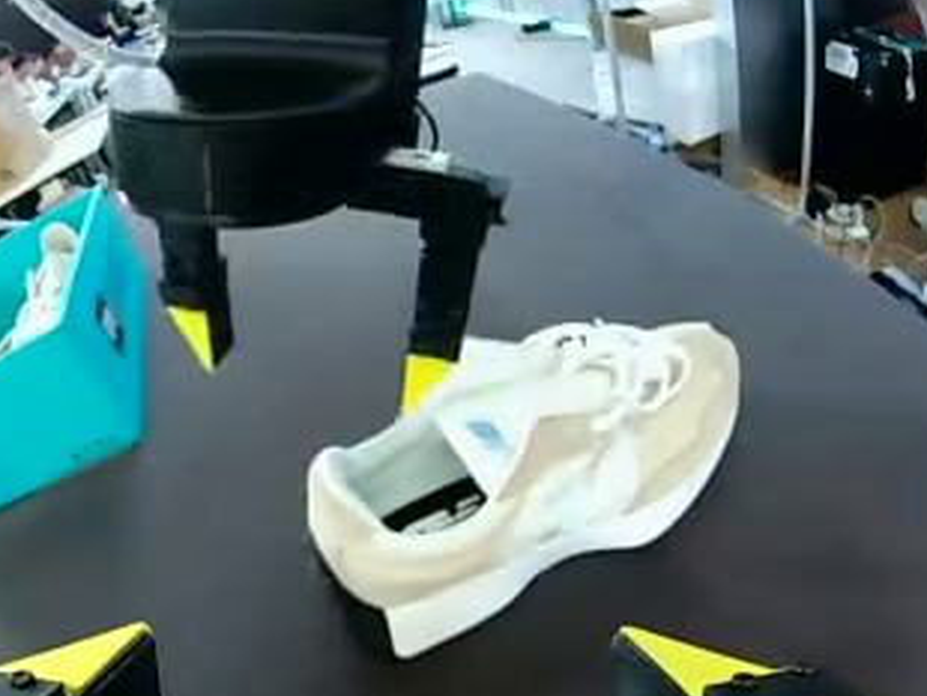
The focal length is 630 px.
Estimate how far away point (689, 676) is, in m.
0.083
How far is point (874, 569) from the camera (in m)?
0.278
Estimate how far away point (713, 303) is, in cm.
47.1
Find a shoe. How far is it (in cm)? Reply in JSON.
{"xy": [557, 449], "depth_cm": 29.1}
